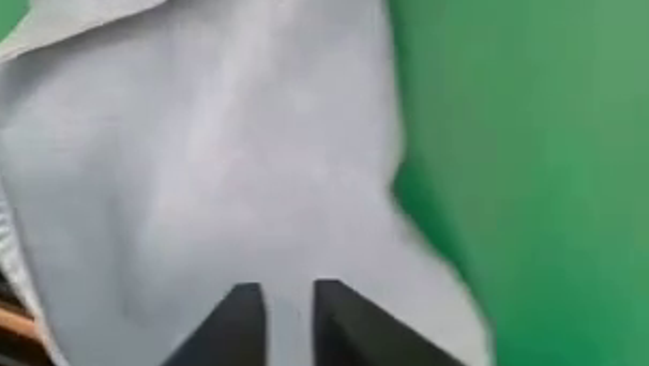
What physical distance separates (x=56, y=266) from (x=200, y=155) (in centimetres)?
7.2

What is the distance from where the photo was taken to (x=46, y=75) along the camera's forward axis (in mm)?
255

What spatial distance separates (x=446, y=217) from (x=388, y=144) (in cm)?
4.4

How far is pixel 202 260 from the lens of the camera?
27.8 centimetres

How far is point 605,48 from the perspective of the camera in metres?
0.258

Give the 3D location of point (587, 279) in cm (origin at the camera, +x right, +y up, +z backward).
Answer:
(10.6, -4.0, -30.1)

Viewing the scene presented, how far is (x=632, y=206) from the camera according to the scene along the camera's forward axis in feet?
0.928

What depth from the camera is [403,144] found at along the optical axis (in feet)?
0.938

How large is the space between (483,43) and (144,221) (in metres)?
0.145

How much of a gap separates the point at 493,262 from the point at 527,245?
0.051 feet

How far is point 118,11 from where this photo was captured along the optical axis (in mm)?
229

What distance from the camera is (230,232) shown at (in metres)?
0.273

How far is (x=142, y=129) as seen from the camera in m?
0.264

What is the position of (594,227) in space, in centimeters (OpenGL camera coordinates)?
(10.4, -1.8, -28.9)

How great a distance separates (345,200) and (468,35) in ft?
0.245

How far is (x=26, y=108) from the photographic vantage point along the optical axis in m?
0.260

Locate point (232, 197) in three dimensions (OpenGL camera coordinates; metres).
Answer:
(-0.036, -0.006, -0.269)

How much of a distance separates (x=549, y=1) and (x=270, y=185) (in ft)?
0.381
